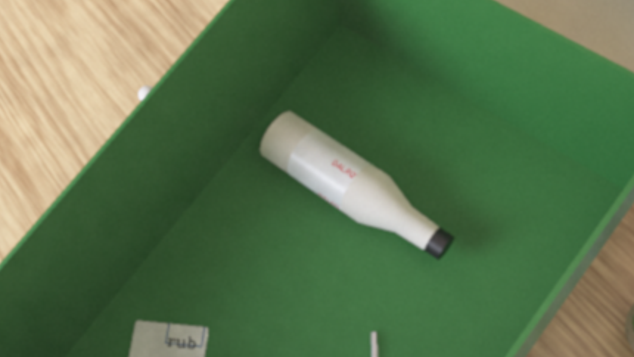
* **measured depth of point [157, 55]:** 41 inches
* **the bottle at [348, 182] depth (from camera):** 34 inches
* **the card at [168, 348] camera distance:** 35 inches
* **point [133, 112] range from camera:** 30 inches
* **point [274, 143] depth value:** 36 inches
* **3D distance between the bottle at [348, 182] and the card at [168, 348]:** 11 inches
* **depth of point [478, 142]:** 36 inches
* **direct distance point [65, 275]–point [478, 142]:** 19 inches
